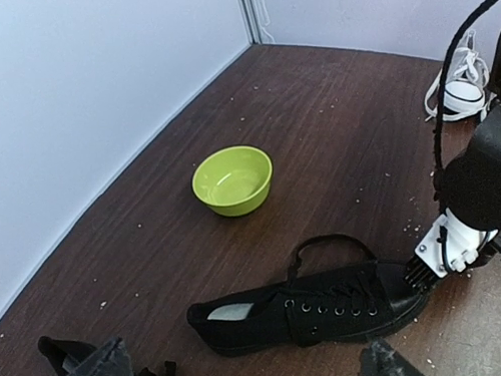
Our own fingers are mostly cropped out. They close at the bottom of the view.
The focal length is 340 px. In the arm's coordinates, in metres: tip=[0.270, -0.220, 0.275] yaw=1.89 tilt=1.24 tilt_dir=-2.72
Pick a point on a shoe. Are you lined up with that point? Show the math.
Shoe: at (361, 302)
Spot straight below the gripper: below the picture
Offset right in the picture ≈ 0.059 m
Offset up in the picture ≈ 0.107 m
Picture right, in the arm's axes = (cos(yaw), sin(yaw)) = (cos(1.89), sin(1.89)) = (-0.314, 0.949)
Picture up, in the arm's axes = (-sin(yaw), cos(yaw)) = (-0.949, -0.314)
Move = offset right * picture right + offset up * picture up = 0.059 * (-0.314, 0.949) + 0.107 * (-0.949, -0.314) = (-0.120, 0.022) m
Target = tip + move = (0.270, -0.220) + (-0.120, 0.022) = (0.150, -0.198) m
Distance to move = sqrt((-0.120)^2 + 0.022^2) = 0.122 m
Lined up (within 0.02 m)? 0.122 >= 0.02, so no
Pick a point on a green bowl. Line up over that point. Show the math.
Green bowl: at (231, 179)
Spot straight below the gripper: below the picture
Offset right in the picture ≈ -0.087 m
Offset up in the picture ≈ 0.342 m
Picture right, in the arm's axes = (cos(yaw), sin(yaw)) = (cos(1.89), sin(1.89)) = (-0.314, 0.949)
Picture up, in the arm's axes = (-sin(yaw), cos(yaw)) = (-0.949, -0.314)
Move = offset right * picture right + offset up * picture up = -0.087 * (-0.314, 0.949) + 0.342 * (-0.949, -0.314) = (-0.297, -0.190) m
Target = tip + move = (0.270, -0.220) + (-0.297, -0.190) = (-0.027, -0.410) m
Distance to move = sqrt((-0.297)^2 + (-0.190)^2) = 0.353 m
Lined up before the move (within 0.02 m)? 0.353 >= 0.02, so no
